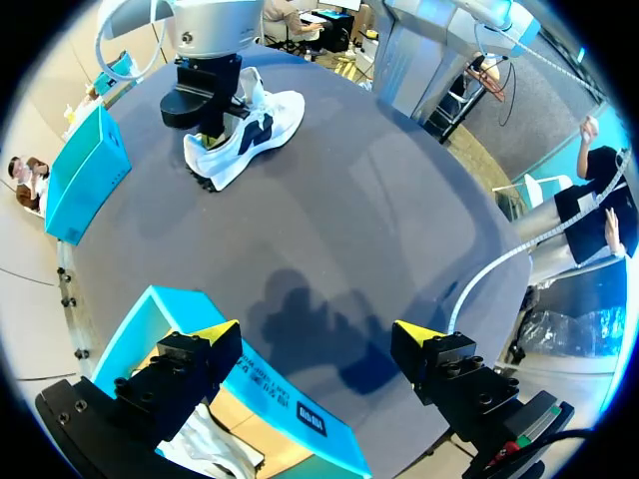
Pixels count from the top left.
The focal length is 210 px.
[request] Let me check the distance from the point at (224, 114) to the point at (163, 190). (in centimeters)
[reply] Approx. 22.9 cm.
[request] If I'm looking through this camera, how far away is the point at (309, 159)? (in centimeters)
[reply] Approx. 39.9 cm.
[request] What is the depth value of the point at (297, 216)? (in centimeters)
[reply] Approx. 36.6 cm.
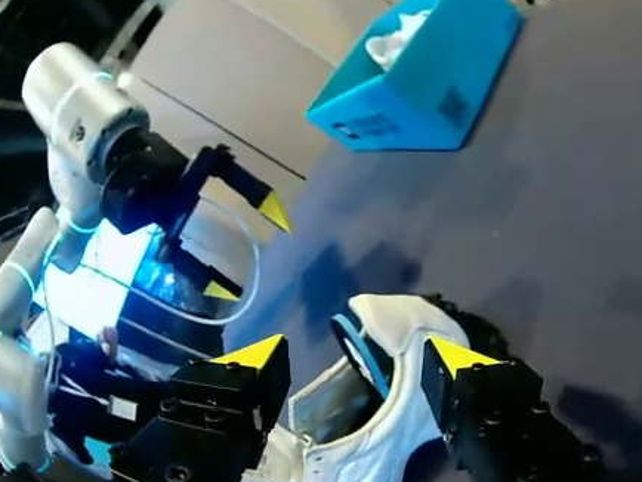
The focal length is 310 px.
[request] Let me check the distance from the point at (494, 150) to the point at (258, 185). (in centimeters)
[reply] Approx. 26.1 cm.
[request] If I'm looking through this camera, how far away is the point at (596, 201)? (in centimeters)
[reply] Approx. 17.4 cm.
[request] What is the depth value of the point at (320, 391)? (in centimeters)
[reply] Approx. 22.7 cm.
